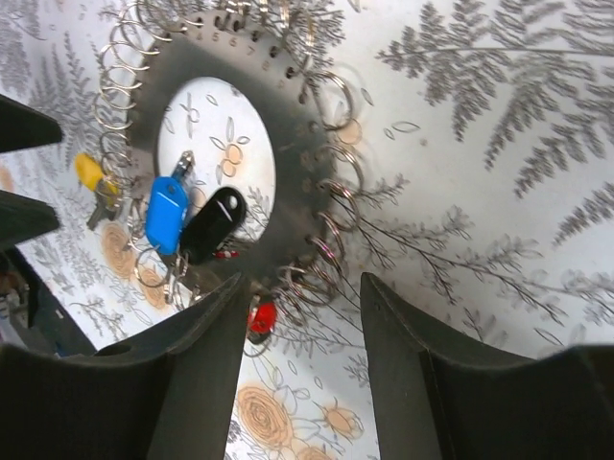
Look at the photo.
Measured only along the gripper's pointing direction, how far away from the fingertips is the blue-headed key, in inches? No need to be exact. Tell me briefly.
The blue-headed key: 2 inches.
Which side would I find the blue-headed key on relative to my fingers, left or right? Tell me briefly.
Should be left.
